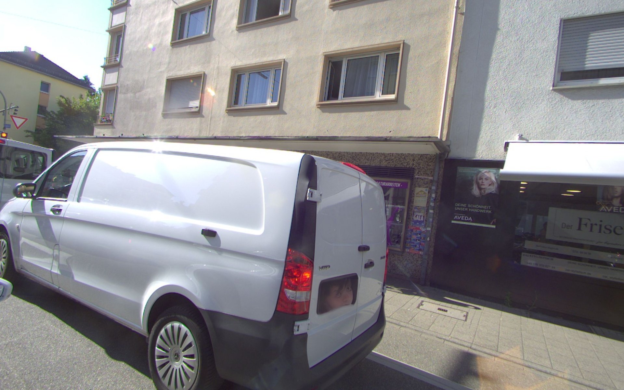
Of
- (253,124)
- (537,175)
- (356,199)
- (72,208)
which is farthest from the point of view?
(253,124)

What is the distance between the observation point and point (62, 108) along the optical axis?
35.0 m

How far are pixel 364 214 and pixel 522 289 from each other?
535cm

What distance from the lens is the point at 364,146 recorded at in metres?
7.59

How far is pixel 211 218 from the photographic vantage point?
7.53ft

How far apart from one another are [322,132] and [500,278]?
5455mm

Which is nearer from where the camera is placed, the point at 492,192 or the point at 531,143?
the point at 531,143

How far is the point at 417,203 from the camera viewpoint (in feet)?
24.6

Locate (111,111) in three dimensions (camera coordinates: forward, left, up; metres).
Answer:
(15.58, 9.82, 4.33)

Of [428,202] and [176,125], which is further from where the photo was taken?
[176,125]

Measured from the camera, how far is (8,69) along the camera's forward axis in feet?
118

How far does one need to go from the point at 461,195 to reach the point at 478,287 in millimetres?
1870

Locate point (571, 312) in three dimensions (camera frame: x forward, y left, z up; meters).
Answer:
(5.84, -4.70, -1.90)

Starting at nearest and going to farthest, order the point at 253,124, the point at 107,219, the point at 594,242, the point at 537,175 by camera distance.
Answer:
the point at 107,219 < the point at 537,175 < the point at 594,242 < the point at 253,124

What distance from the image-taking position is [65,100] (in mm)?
36542

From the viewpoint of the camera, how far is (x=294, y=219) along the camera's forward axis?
1980mm

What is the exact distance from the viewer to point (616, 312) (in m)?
5.55

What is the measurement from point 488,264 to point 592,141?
110 inches

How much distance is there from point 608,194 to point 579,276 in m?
1.55

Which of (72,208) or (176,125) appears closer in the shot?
(72,208)

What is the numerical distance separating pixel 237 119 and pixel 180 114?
3.13 meters

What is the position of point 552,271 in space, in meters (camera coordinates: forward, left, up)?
(6.07, -4.53, -1.23)

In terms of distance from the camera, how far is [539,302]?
610cm
